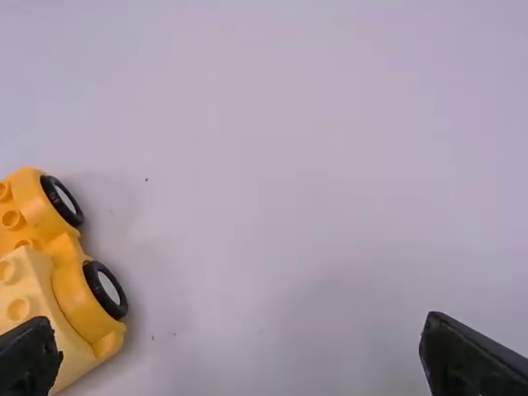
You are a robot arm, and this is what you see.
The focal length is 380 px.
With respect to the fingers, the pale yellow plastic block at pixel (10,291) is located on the left.
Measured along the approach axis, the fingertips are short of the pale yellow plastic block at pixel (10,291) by 34 millimeters.
